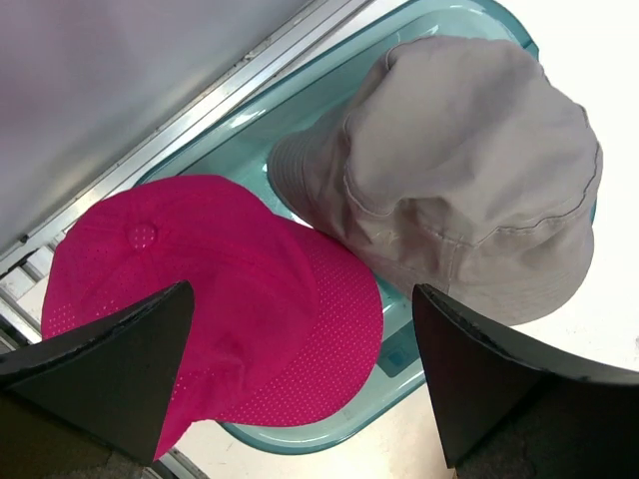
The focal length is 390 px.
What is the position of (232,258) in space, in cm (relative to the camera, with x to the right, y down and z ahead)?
(-4.8, 0.8, 22.3)

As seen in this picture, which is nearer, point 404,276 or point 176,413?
point 176,413

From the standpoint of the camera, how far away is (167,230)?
220 millimetres

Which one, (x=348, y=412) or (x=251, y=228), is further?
(x=348, y=412)

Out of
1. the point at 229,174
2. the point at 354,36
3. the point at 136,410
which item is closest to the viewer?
the point at 136,410

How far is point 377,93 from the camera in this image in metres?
0.235

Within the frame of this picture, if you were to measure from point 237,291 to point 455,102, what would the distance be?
16.7 cm

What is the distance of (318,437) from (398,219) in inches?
7.13

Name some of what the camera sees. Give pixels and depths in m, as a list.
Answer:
- grey hat (469, 170): 0.210 m
- magenta cap (220, 299): 0.217 m
- tray (300, 439): 0.300 m

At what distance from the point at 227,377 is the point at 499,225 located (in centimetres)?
18.6

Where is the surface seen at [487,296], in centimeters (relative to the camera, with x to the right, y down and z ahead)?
(12.9, 4.0, 29.6)

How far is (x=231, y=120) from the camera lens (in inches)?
10.76

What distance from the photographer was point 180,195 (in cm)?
23.5

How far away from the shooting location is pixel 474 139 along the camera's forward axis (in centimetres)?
21.5

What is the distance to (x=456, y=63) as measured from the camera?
23.2cm

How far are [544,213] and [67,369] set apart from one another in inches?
8.81

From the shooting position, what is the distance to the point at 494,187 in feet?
0.684

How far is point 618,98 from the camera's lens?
418 millimetres
